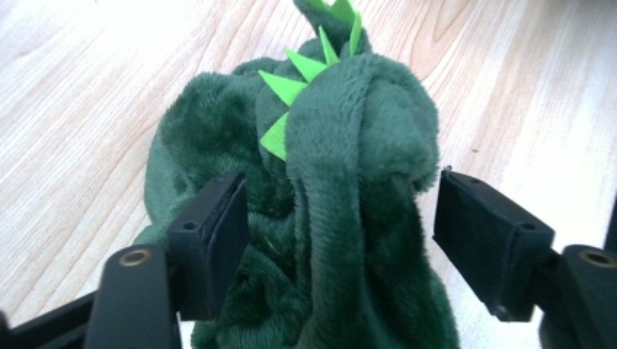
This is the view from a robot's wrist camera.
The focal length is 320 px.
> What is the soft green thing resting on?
It is resting on a pale surface with a wood-grain pattern.
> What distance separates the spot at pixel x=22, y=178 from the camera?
175 mm
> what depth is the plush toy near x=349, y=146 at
73 mm
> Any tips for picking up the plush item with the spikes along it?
Grip a thick fold of the soft fabric gently but firmly, and avoid pulling on the bright green spikes.
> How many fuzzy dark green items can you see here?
There is one fuzzy dark green item.
